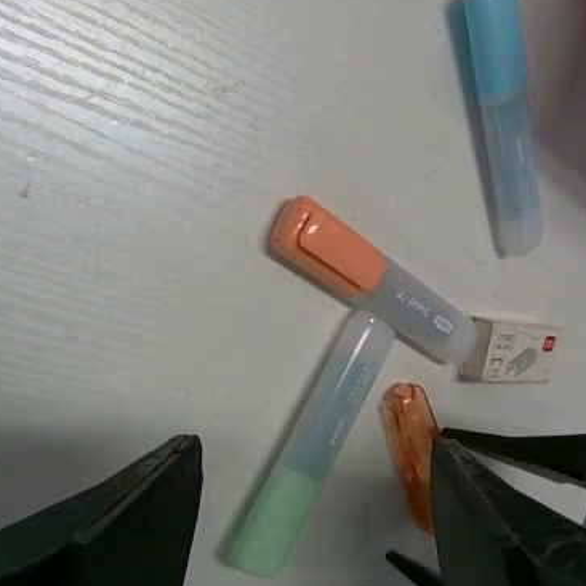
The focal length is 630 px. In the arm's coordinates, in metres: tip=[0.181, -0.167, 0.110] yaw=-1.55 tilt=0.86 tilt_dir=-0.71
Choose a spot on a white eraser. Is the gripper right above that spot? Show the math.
White eraser: pixel (513, 351)
Where the gripper would land: (153, 366)
Gap right in the picture ≈ 0.175 m
Gap up in the picture ≈ -0.017 m, ignoring height (the point only appears above the landing spot because of the viewpoint)
Picture right, in the arm's axes = (cos(yaw), sin(yaw)) = (cos(-1.55), sin(-1.55)) = (0.021, -1.000)
Picture up, in the arm's axes = (-sin(yaw), cos(yaw)) = (1.000, 0.021)
Move = gap right × picture right + gap up × picture up = 0.175 × (0.021, -1.000) + (-0.017) × (1.000, 0.021) = (-0.013, -0.175) m
Target = tip + move = (0.181, -0.167) + (-0.013, -0.175) = (0.168, -0.342) m
Length of the move = √((-0.013)² + (-0.175)²) = 0.175 m
Lined up (within 0.02 m)? 0.175 ≥ 0.02, so no
